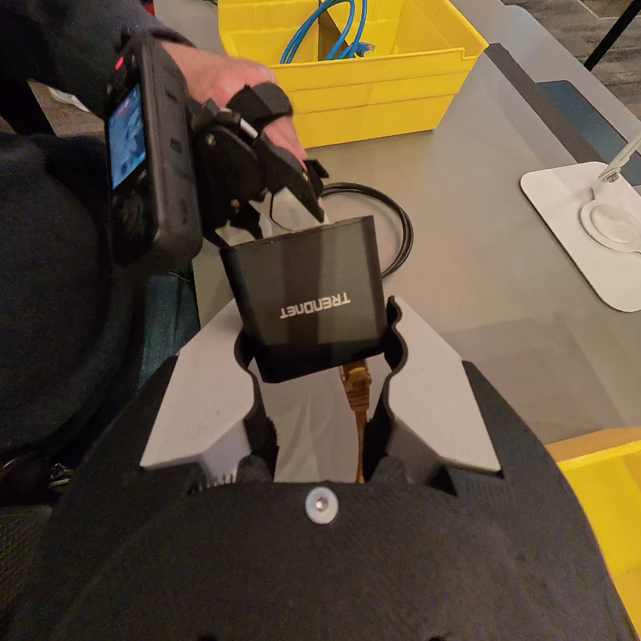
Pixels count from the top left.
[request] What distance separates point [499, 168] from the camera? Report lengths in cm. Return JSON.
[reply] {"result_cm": 39.5}
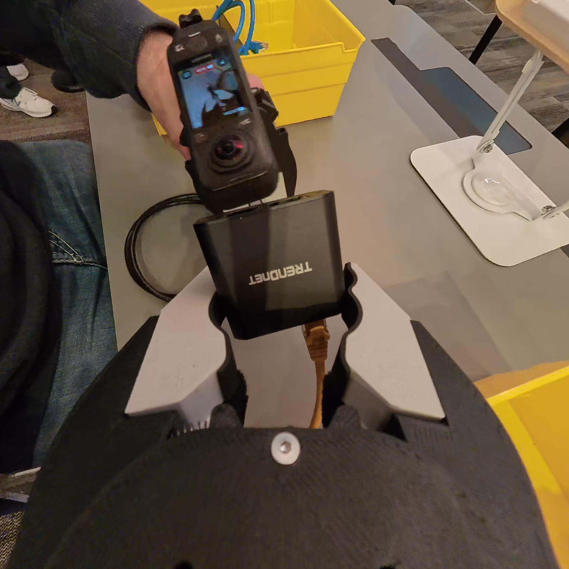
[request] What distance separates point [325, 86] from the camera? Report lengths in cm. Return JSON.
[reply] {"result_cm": 35.3}
